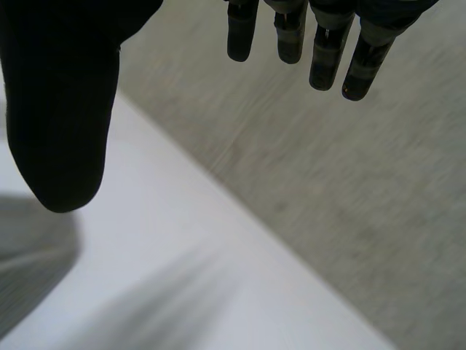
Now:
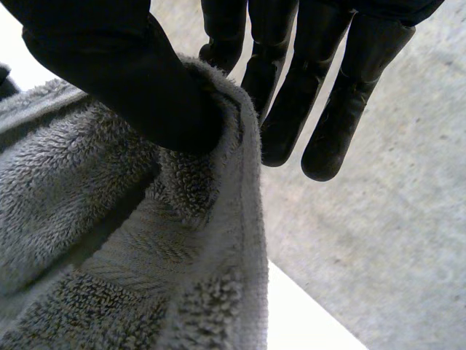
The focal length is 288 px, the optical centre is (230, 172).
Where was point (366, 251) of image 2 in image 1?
[386, 247]
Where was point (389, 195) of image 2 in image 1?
[412, 192]
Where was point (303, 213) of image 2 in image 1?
[324, 207]
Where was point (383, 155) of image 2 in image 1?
[408, 152]
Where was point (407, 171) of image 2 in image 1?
[433, 169]
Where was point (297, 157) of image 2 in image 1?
hidden
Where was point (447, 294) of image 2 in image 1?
out of view
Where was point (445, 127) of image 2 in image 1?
out of view
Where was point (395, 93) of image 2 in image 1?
[424, 87]
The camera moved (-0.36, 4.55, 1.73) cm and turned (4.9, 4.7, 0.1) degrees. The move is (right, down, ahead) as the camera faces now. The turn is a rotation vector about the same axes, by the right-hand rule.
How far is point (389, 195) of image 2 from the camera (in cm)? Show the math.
Same point in image 1: (412, 192)
Lens distortion: small
With the camera's turn undone = (412, 192) rotated by (-4.9, -4.7, -0.1) degrees = (382, 215)
Parallax in y = 215 - 195 = 20 px
Pixels from centre = 215 - 172 = 43 px
Depth = (focal length * move down - pixels from centre * move ahead) / parallax = (288 * 4.55 - 43 * 1.73) / 20 = (1310.4 - 74.39) / 20 = 1236.01 / 20 = 61.8 cm
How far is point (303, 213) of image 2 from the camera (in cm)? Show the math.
Same point in image 1: (324, 207)
Lens distortion: small
With the camera's turn undone = (324, 207) rotated by (-4.9, -4.7, -0.1) degrees = (300, 231)
Parallax in y = 231 - 213 = 18 px
Pixels from centre = 231 - 172 = 59 px
Depth = (focal length * move down - pixels from centre * move ahead) / parallax = (288 * 4.55 - 59 * 1.73) / 18 = (1310.4 - 102.07) / 18 = 1208.33 / 18 = 67.1 cm
